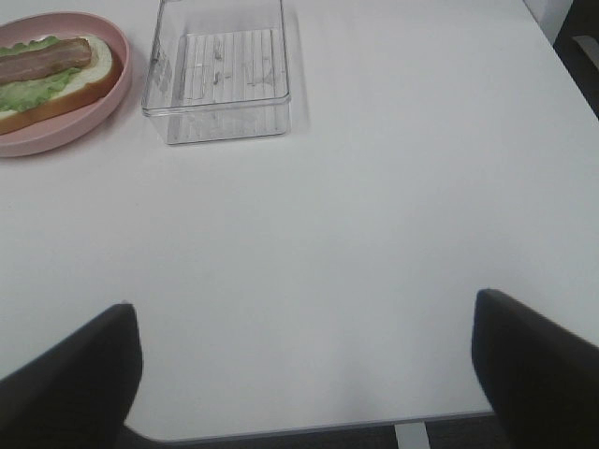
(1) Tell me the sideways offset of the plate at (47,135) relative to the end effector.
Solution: left by 22.2 centimetres
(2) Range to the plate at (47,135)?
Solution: 42.9 centimetres
